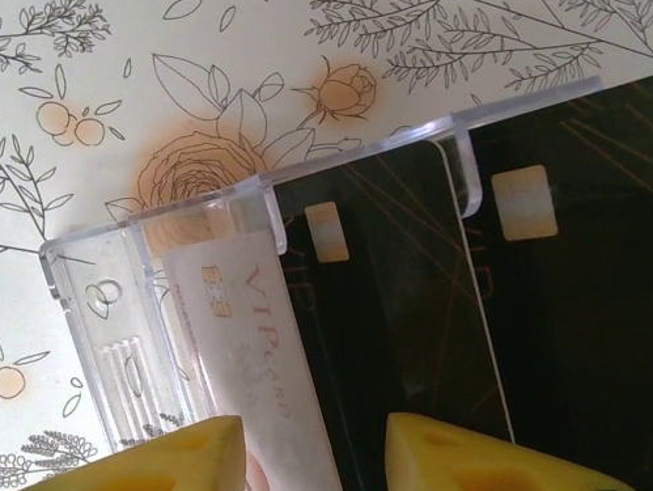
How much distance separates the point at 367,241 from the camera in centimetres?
8.8

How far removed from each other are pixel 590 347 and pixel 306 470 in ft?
0.19

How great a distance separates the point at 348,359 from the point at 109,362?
88mm

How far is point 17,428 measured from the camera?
14.5 cm

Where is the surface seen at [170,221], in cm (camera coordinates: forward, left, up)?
(14.5, 4.5, 0.7)

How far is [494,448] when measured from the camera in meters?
0.07

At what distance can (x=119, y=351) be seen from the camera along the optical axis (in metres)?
0.15

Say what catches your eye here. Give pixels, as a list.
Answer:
- clear tray (97, 283)

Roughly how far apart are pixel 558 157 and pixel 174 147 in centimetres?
11.2

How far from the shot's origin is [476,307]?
0.08m

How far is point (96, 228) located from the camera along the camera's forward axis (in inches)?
5.81

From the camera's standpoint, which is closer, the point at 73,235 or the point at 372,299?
the point at 372,299

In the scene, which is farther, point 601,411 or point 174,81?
point 174,81

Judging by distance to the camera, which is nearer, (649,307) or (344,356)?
(649,307)

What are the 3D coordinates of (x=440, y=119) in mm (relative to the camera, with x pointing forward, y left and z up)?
(169, -37, 41)

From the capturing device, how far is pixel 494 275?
86 mm

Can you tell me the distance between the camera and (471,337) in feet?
0.26

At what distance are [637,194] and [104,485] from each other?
8.3 cm
